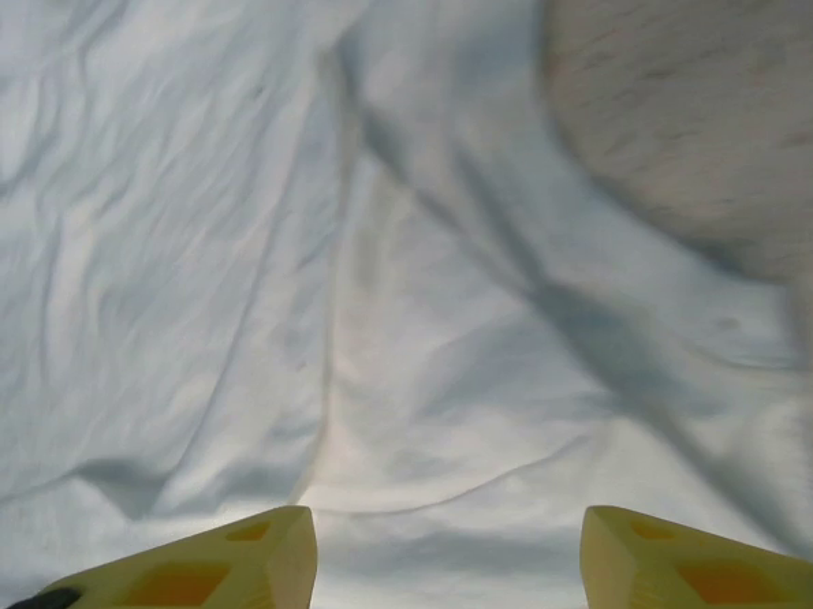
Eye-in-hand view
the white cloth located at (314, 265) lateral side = Left
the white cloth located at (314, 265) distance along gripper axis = 14 cm
